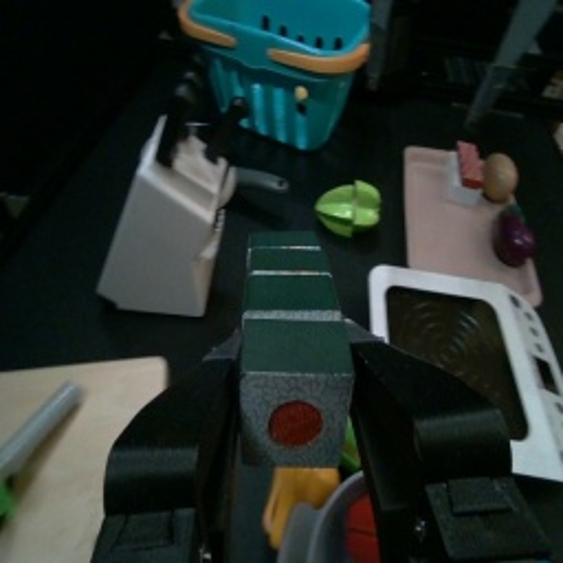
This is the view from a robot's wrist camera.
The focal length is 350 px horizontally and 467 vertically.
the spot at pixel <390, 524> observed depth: 9.9 cm.
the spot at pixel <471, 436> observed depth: 7.2 cm.
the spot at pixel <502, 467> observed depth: 7.2 cm.
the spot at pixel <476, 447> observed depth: 7.2 cm.
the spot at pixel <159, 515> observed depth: 6.9 cm.
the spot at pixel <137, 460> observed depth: 7.0 cm.
